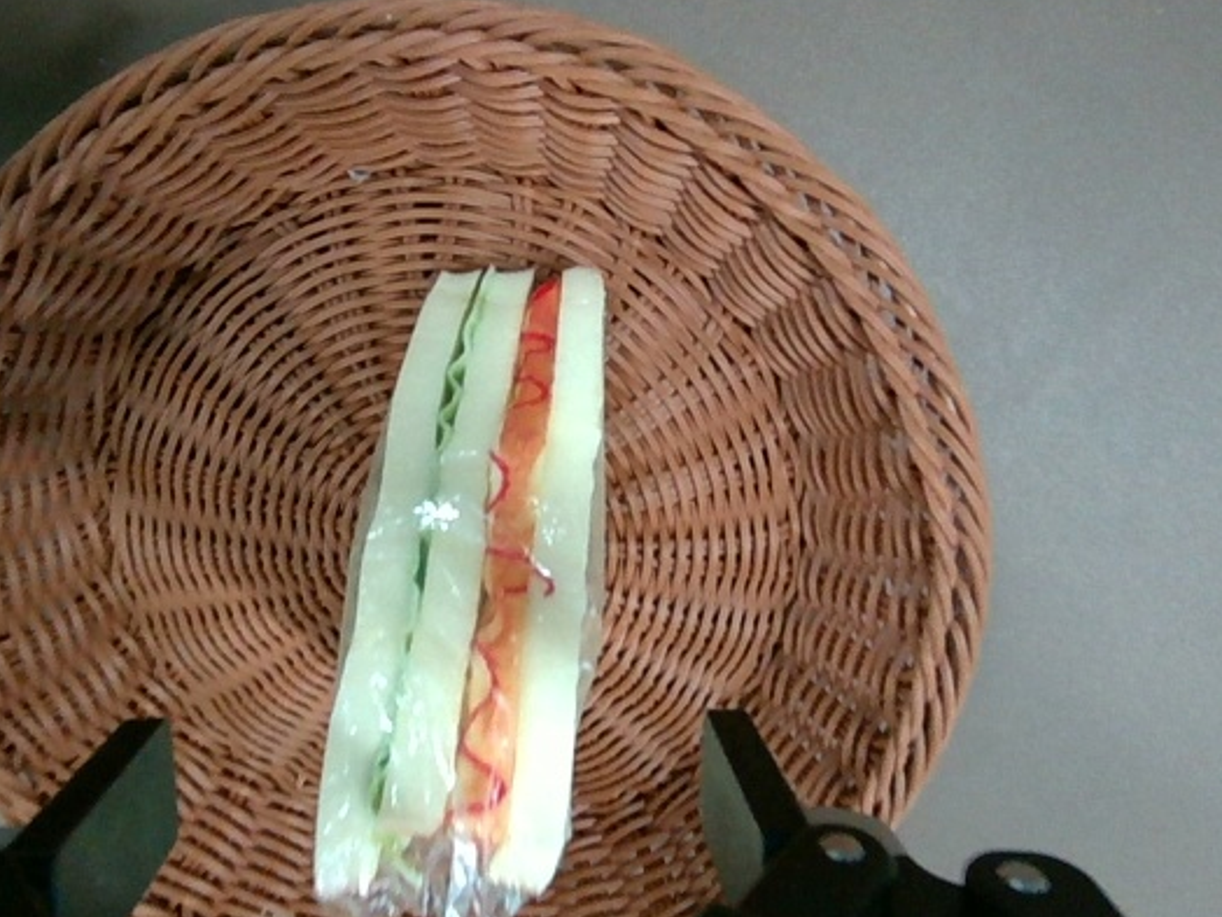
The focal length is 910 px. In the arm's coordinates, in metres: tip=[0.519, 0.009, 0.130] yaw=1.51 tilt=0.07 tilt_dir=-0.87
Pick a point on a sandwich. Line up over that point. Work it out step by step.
Sandwich: pixel (474, 605)
Where the gripper would land: (506, 661)
Gap right in the picture ≈ -0.008 m
Gap up in the picture ≈ 0.009 m
Picture right, in the arm's axes = (cos(yaw), sin(yaw)) = (cos(1.51), sin(1.51)) = (0.061, 0.998)
Picture up, in the arm's axes = (-sin(yaw), cos(yaw)) = (-0.998, 0.061)
Move = gap right * picture right + gap up * picture up = -0.008 * (0.061, 0.998) + 0.009 * (-0.998, 0.061) = (-0.009, -0.007) m
New position = tip + move = (0.519, 0.009) + (-0.009, -0.007) = (0.510, 0.002) m
Distance to move = sqrt((-0.009)^2 + (-0.007)^2) = 0.011 m
Lined up already (within 0.02 m)? 0.011 < 0.02, so yes
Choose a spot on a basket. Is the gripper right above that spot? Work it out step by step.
Basket: pixel (789, 395)
Where the gripper would land: (506, 661)
Gap right in the picture ≈ 0.073 m
Gap up in the picture ≈ 0.039 m
Picture right, in the arm's axes = (cos(yaw), sin(yaw)) = (cos(1.51), sin(1.51)) = (0.061, 0.998)
Picture up, in the arm's axes = (-sin(yaw), cos(yaw)) = (-0.998, 0.061)
Move = gap right * picture right + gap up * picture up = 0.073 * (0.061, 0.998) + 0.039 * (-0.998, 0.061) = (-0.034, 0.075) m
New position = tip + move = (0.519, 0.009) + (-0.034, 0.075) = (0.485, 0.084) m
Distance to move = sqrt((-0.034)^2 + 0.075^2) = 0.082 m
Lined up (within 0.02 m)? 0.082 >= 0.02, so no
